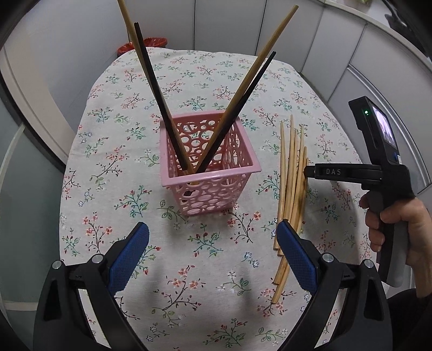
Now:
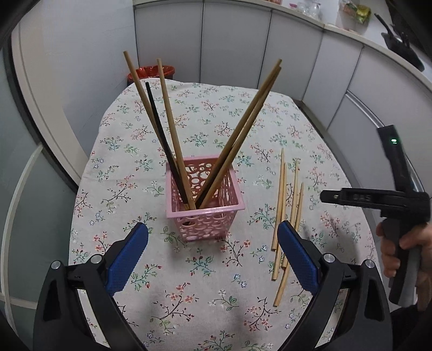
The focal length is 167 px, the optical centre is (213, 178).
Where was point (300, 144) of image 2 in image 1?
[305, 110]
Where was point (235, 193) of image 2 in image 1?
[248, 152]
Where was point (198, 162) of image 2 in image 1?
[199, 119]
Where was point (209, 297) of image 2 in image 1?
[217, 281]
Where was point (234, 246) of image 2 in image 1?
[242, 219]
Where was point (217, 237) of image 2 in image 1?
[223, 209]
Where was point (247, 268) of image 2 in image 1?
[259, 245]
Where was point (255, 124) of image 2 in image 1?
[257, 88]
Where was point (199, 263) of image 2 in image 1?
[203, 241]
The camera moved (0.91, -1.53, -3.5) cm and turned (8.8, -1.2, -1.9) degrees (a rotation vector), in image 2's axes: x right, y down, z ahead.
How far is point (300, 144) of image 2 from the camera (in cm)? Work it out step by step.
Same point in image 1: (305, 110)
Lens distortion: too large to triangulate
Depth: about 38.7 cm
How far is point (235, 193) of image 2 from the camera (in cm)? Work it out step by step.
Same point in image 1: (248, 152)
Lens distortion: small
Corrected for the turn = (248, 152) rotated by (-8.8, 1.2, 1.9) degrees = (252, 179)
Parallax in x = 252 - 235 = 17 px
Pixels from centre = 252 - 213 = 39 px
Depth = (focal length * move right - pixels from centre * move ahead) / parallax = (167 * 0.91 - 39 * (-3.5)) / 17 = (151.97 - (-136.5)) / 17 = 288.47 / 17 = 17.0 cm
